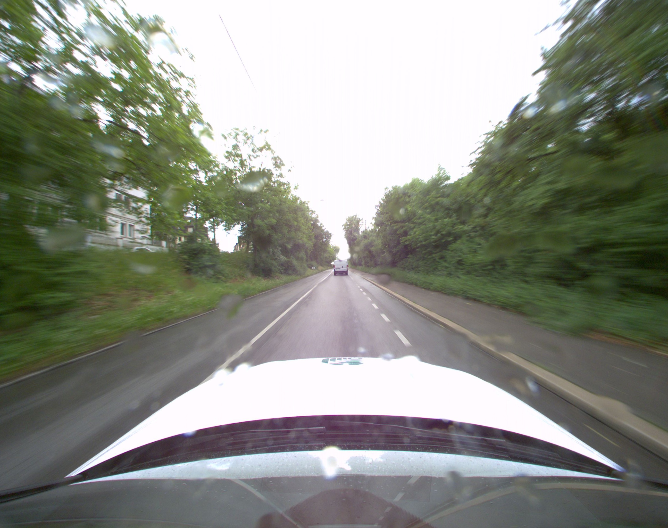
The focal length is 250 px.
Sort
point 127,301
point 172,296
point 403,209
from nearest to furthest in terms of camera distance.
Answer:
point 127,301, point 172,296, point 403,209

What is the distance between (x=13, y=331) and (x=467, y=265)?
12.5 metres

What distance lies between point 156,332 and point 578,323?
9538 mm

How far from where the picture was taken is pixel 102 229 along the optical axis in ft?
21.0

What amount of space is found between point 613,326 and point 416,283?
977cm

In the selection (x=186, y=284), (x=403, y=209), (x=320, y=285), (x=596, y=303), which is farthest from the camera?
(x=320, y=285)

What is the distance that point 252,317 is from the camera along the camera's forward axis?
7819mm

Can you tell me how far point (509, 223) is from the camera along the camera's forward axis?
8062 millimetres

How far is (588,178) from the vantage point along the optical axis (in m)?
5.09

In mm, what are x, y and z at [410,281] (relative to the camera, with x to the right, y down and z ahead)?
(4277, 1101, 14858)

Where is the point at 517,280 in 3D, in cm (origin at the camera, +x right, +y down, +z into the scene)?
(508, 49, 709)

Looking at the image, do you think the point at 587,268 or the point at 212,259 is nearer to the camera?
the point at 587,268

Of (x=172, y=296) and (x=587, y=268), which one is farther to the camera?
(x=172, y=296)

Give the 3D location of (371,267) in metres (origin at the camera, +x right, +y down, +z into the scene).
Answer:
(4.91, 0.81, 37.63)

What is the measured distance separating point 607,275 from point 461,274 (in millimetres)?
5548

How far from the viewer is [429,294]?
401 inches

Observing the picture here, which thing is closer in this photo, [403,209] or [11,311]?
[11,311]

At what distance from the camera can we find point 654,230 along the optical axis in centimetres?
404

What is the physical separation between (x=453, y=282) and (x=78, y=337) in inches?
419

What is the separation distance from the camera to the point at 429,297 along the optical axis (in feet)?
31.4

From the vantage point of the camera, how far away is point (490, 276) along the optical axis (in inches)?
331

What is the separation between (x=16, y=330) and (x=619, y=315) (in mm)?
10733

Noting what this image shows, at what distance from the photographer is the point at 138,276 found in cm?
1034
